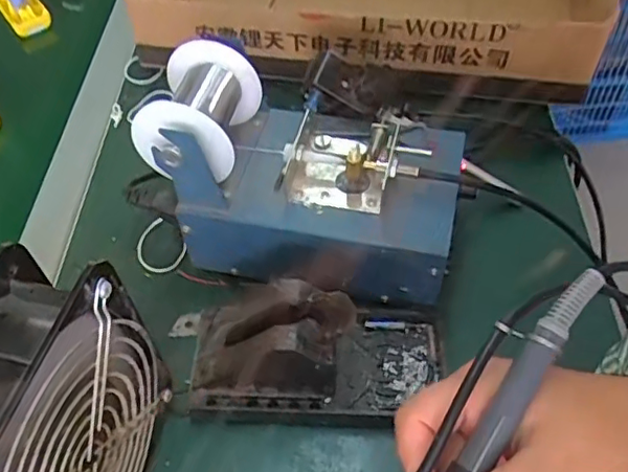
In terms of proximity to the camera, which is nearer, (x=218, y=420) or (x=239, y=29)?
(x=218, y=420)

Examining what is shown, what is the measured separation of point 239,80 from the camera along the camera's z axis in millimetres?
406

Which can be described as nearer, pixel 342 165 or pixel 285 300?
pixel 285 300

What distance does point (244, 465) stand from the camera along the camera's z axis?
1.177 ft

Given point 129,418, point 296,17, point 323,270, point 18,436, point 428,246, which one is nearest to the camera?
point 18,436

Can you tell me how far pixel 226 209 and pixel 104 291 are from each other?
0.445 ft

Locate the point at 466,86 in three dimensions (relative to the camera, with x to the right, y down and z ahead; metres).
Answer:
(0.132, -0.130, 0.539)

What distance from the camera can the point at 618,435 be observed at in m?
0.247

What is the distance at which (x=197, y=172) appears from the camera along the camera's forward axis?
37.3 centimetres

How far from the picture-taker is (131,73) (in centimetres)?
60.5

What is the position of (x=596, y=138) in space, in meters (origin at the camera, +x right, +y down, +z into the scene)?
(0.738, -0.254, 1.638)

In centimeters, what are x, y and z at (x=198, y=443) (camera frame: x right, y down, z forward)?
(-7.1, 12.8, 36.8)

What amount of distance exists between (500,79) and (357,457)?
34.1 cm

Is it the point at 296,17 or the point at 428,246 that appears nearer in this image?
the point at 428,246

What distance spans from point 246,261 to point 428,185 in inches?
5.29

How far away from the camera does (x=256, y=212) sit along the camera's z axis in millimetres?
393

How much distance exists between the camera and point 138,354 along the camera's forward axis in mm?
318

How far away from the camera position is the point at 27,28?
685 mm

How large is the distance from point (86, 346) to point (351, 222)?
182 mm

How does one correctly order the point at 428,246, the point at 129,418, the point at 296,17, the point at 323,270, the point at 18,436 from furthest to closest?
the point at 296,17 → the point at 323,270 → the point at 428,246 → the point at 129,418 → the point at 18,436

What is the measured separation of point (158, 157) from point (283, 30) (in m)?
0.218

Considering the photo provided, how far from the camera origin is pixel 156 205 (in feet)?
1.381
